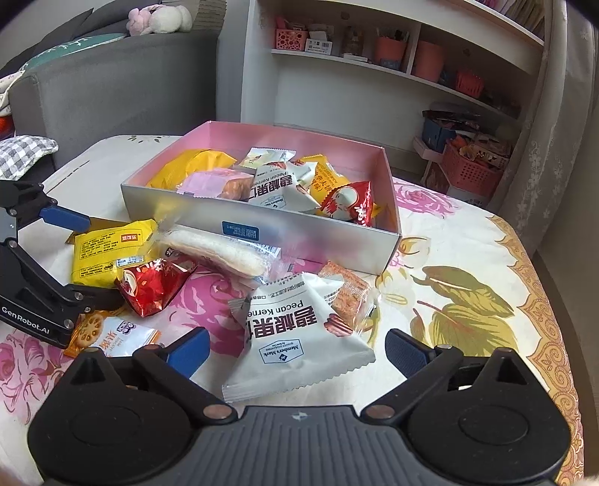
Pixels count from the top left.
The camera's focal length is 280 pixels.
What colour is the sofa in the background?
The sofa is grey.
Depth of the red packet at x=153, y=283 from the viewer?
Close to 17.2 centimetres.
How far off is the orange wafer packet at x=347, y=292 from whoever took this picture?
19.3 centimetres, roughly.
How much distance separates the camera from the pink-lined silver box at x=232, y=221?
Around 22.0 centimetres.
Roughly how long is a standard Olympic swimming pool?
An Olympic swimming pool is 50 metres long.
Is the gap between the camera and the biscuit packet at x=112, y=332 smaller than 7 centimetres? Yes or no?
no
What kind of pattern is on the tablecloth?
The tablecloth has a floral pattern with flowers and leaves.
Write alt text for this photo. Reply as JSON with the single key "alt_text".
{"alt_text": "Robot grippers in front of a table with wrapped snacks, some inside an open box and others scattered on the cloth."}
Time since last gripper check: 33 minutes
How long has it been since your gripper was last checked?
33 minutes
